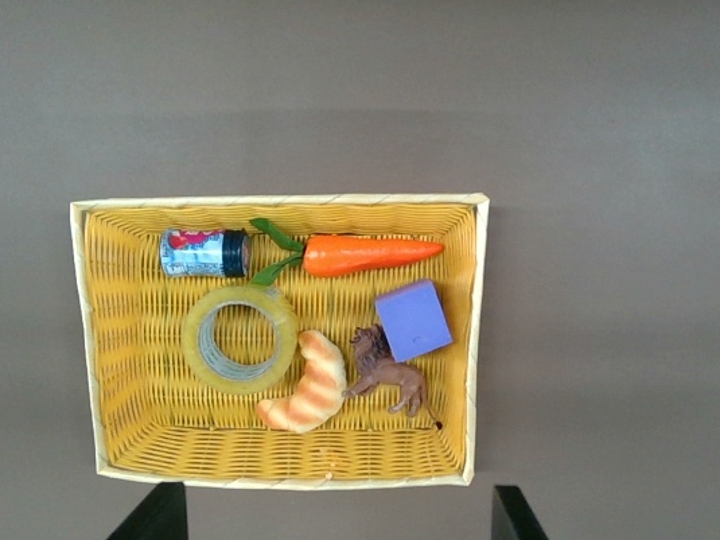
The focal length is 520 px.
> Does the pale-yellow tape roll come after or before the image centre in a left-to-right scan?
before
> If I pad the canvas so the pale-yellow tape roll ends up centred, which side needs the extra padding, right or left?
left
> If the arm's fingers were set just wide enough for the yellow basket located at (x=164, y=427), would they be too wide for the pale-yellow tape roll?
yes
> To set a sponge in the opposite half of the image from the part of the yellow basket located at (x=164, y=427), should the robot put it in the left or right half?
right
> If one were laid flat on top of the other, which could completely hide the other from above, the yellow basket located at (x=164, y=427) or the pale-yellow tape roll?
the yellow basket
